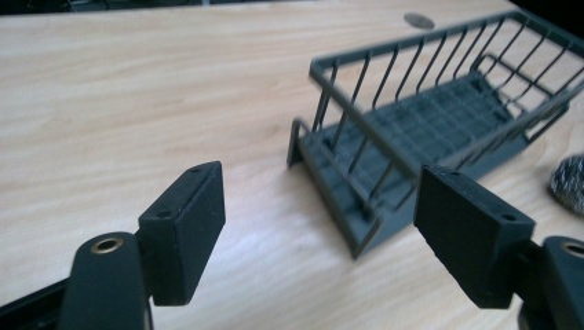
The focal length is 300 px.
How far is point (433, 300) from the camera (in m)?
0.203
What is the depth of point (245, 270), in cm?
20.0
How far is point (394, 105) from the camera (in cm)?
26.7
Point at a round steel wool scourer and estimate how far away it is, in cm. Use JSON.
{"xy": [566, 182], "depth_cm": 25.3}
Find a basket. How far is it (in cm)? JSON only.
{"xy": [442, 98], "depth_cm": 28.8}
